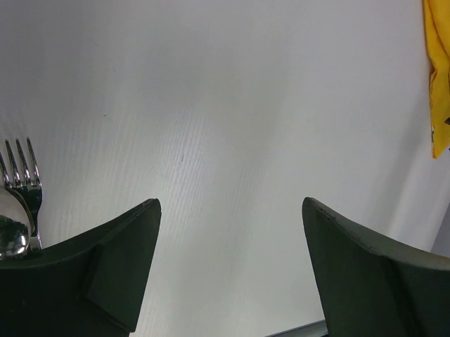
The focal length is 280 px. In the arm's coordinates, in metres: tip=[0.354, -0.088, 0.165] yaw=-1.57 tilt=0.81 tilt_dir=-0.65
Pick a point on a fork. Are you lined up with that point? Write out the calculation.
Fork: at (30, 191)
Going straight down, the gripper lands at: (153, 157)
Gap right in the picture ≈ -0.104 m
Gap up in the picture ≈ -0.017 m
Picture right, in the arm's axes = (cos(yaw), sin(yaw)) = (cos(-1.57), sin(-1.57)) = (0.001, -1.000)
Picture up, in the arm's axes = (-sin(yaw), cos(yaw)) = (1.000, 0.001)
Move = gap right × picture right + gap up × picture up = -0.104 × (0.001, -1.000) + (-0.017) × (1.000, 0.001) = (-0.017, 0.104) m
Target = tip + move = (0.354, -0.088) + (-0.017, 0.104) = (0.337, 0.016) m
Length of the move = √((-0.017)² + 0.104²) = 0.105 m
Lined up (within 0.02 m)? 0.105 ≥ 0.02, so no
